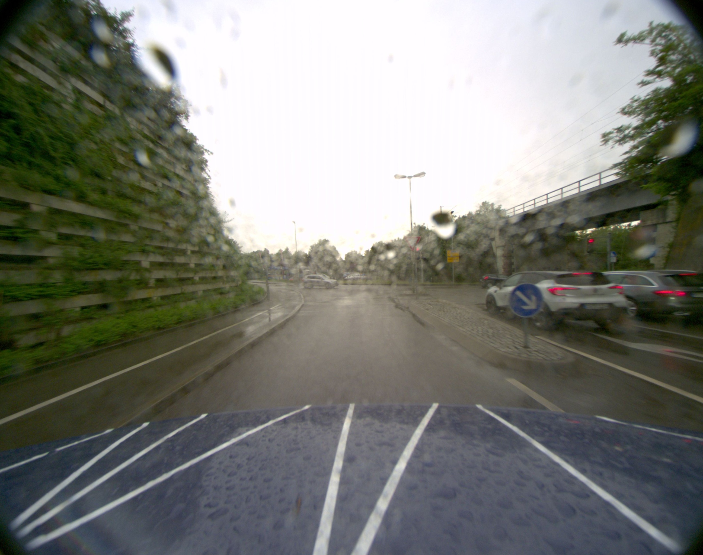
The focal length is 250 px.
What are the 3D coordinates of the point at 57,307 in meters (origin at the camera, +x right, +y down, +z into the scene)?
(-6.38, 0.59, 5.33)

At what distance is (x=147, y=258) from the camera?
319 inches

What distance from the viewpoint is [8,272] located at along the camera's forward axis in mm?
4948

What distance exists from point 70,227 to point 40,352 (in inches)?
123

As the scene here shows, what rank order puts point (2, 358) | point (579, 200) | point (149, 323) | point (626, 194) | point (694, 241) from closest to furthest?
point (2, 358), point (149, 323), point (694, 241), point (626, 194), point (579, 200)

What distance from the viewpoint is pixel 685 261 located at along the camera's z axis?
35.4 feet

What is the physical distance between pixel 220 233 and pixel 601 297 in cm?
1651

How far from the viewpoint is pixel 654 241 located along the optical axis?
54.6 feet

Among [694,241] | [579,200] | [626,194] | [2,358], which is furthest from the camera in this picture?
[579,200]

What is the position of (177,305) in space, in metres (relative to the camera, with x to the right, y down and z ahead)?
(-6.26, 0.91, 8.81)

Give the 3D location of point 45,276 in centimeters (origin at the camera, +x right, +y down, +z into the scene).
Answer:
(-654, -9, 526)

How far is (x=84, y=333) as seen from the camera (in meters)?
5.71

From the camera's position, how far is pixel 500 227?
35837 mm

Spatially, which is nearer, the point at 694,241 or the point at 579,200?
the point at 694,241

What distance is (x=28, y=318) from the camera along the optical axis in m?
4.88

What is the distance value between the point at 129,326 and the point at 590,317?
11326 mm

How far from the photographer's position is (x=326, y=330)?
7784 millimetres

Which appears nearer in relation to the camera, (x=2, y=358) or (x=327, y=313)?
(x=2, y=358)

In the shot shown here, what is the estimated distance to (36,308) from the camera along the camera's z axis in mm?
4968

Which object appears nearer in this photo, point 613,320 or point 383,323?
point 613,320

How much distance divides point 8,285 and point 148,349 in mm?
2523

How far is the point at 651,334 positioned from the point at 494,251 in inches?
1370

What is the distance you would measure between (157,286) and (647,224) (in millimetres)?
28568
